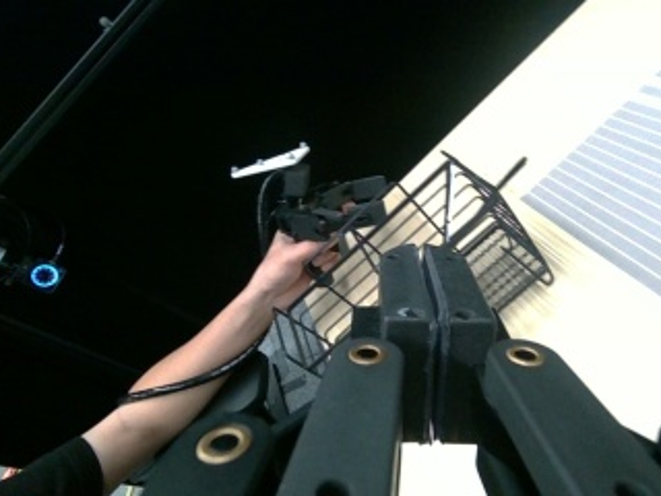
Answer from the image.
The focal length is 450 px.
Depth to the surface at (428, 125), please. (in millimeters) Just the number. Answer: 1312
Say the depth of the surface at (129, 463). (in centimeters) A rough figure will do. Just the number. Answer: 55
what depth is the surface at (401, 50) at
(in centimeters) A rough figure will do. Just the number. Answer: 116
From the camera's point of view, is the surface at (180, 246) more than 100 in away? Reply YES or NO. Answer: NO
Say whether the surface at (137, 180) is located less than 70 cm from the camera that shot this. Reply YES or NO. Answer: NO
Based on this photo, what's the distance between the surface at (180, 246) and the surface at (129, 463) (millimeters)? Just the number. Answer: 848
